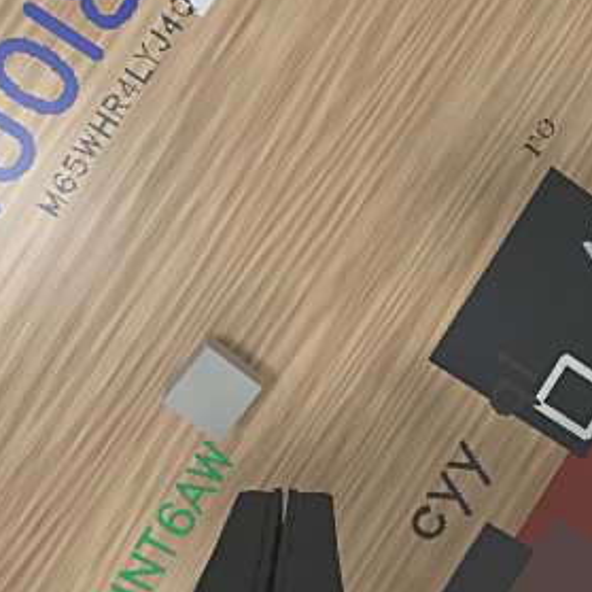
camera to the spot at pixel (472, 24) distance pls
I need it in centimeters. 23.7 cm
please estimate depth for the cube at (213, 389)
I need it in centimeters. 22.3 cm
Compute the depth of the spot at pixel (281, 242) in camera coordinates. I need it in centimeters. 23.9 cm
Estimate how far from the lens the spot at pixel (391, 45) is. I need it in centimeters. 23.5 cm
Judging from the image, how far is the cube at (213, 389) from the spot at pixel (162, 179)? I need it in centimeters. 6.5 cm
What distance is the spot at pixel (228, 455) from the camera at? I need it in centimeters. 24.7 cm
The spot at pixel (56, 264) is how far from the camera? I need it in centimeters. 23.2 cm
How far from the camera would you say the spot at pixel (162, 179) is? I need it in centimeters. 23.3 cm
